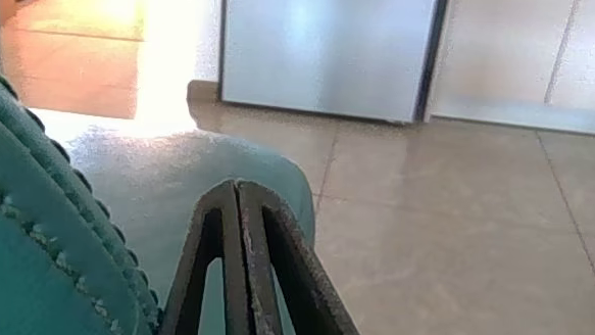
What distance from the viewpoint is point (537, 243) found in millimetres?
1633

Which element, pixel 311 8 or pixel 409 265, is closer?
pixel 409 265

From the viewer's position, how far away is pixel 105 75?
240.8 cm

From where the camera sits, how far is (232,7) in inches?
83.85

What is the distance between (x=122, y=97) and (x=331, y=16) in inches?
29.08

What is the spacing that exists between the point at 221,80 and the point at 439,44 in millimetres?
687

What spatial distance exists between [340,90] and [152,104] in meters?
0.617

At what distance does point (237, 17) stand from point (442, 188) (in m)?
0.837

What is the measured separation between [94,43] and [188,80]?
1.860 ft

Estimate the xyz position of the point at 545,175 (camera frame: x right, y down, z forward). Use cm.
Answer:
(68.0, 2.8, 197.2)

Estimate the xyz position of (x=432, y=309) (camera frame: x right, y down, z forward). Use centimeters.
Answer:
(26.4, 28.5, 134.5)

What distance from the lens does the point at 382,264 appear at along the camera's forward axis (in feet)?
4.853

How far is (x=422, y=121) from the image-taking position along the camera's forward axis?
88.33 inches

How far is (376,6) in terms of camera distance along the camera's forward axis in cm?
203.1

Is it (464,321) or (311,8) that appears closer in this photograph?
(464,321)

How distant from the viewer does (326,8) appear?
6.769 feet

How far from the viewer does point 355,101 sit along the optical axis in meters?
2.159

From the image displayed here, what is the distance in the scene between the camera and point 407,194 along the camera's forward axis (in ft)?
5.853

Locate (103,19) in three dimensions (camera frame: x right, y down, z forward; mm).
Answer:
(-879, -672, 2952)

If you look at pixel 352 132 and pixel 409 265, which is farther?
pixel 352 132

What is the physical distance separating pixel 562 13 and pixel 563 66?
0.154 metres
